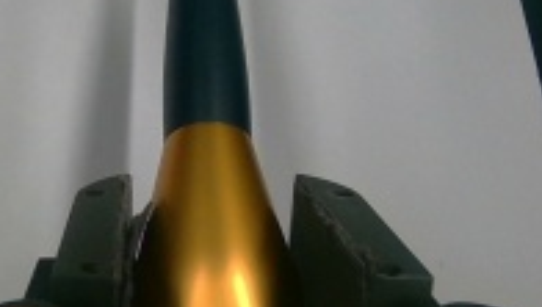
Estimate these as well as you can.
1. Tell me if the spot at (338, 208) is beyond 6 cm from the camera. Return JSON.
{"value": true}
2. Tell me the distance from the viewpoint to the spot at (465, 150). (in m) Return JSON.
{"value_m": 0.212}
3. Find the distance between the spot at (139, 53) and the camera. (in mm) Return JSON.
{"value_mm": 205}
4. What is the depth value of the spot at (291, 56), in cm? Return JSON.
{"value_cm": 21.4}
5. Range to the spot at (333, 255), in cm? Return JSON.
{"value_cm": 7.6}
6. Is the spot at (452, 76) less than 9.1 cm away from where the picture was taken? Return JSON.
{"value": false}
